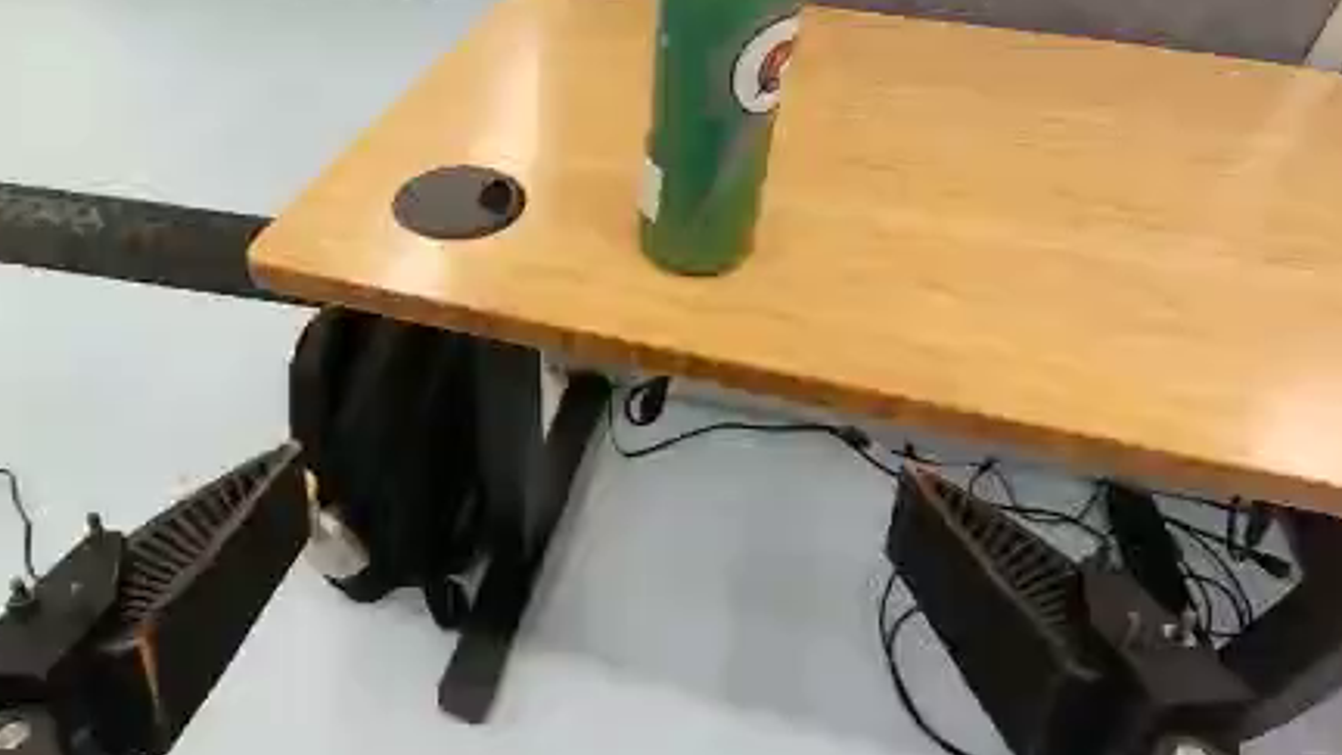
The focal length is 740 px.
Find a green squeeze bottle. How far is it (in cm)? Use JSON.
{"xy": [709, 138], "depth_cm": 39.0}
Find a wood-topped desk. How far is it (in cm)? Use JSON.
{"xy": [1098, 219], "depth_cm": 50.6}
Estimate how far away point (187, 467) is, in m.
1.136
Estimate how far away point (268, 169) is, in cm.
178.5
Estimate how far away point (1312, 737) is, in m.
0.870
